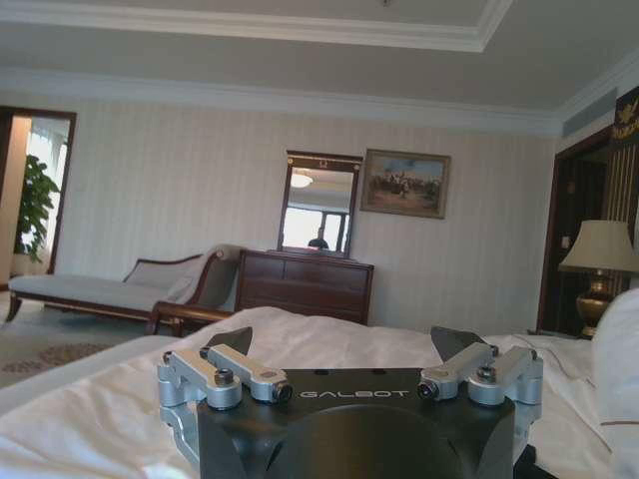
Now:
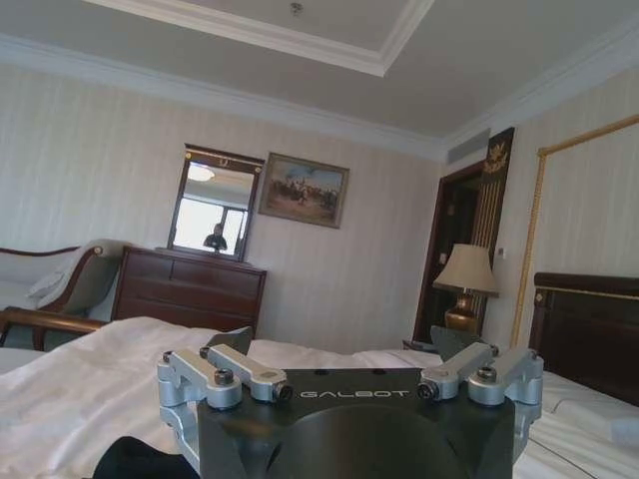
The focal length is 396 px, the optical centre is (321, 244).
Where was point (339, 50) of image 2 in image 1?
[433, 33]
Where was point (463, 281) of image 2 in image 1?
[597, 262]
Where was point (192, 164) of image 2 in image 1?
[294, 169]
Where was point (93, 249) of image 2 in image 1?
[215, 254]
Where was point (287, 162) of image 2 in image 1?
[385, 156]
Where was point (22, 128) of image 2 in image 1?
[152, 155]
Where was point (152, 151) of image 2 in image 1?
[258, 161]
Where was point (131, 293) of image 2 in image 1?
[249, 293]
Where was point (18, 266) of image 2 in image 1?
[157, 274]
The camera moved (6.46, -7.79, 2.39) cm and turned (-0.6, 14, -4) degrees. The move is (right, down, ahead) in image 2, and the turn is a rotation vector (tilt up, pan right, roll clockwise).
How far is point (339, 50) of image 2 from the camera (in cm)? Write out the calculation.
In image 1: (433, 33)
Lens distortion: small
With the camera's turn undone = (433, 33) rotated by (0.6, -14, 4) degrees = (348, 41)
Disparity in x = 348 − 339 = 9 px, too small to triangulate
Depth ≈ 283.5 cm
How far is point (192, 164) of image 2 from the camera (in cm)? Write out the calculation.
In image 1: (294, 169)
Lens distortion: small
With the camera's turn undone = (294, 169) rotated by (0.6, -14, 4) degrees = (199, 156)
Disparity in y = 156 − 164 = -8 px, too small to triangulate
Depth ≈ 358.5 cm
